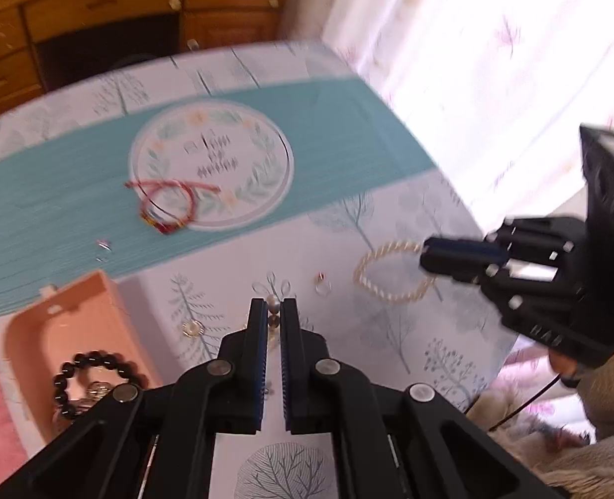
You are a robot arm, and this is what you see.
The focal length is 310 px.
Measured from the camera, the surface at (395, 165) is 17.9 in away.
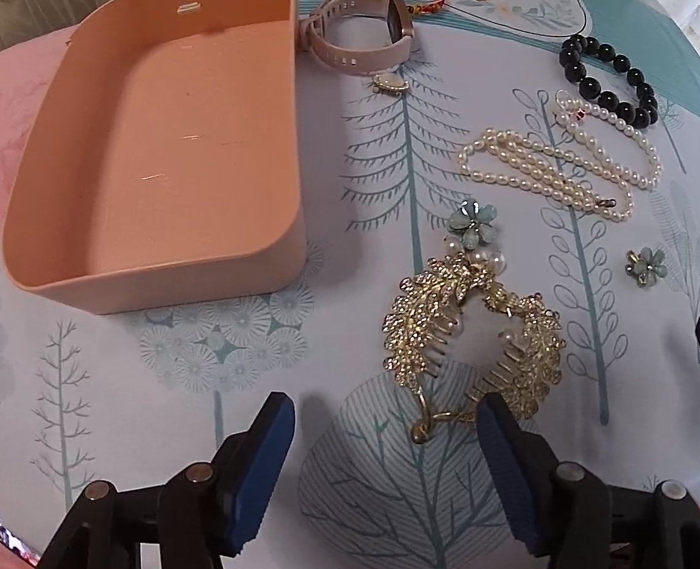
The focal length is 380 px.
Measured from the camera, the surface at (217, 69) is 7.0 in away.
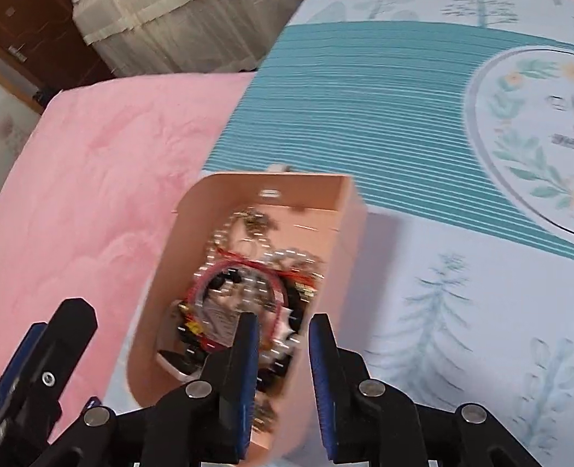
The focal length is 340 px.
Measured from the camera, the surface at (232, 227) is 10.5 in away.
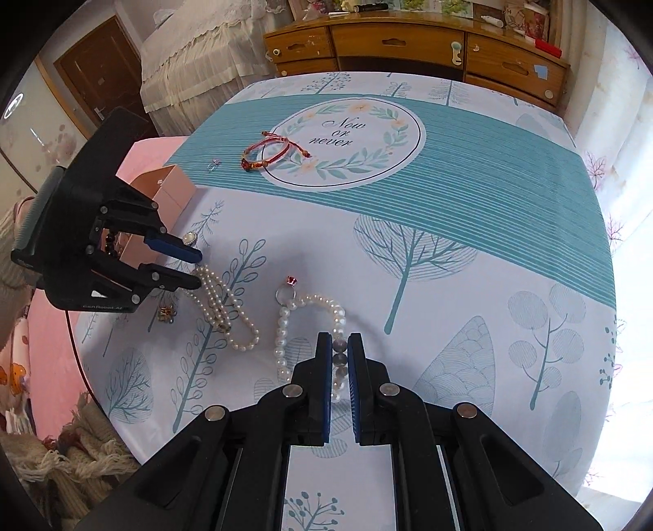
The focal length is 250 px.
Measured from the camera, the surface at (345, 150) is 10.0 in away.
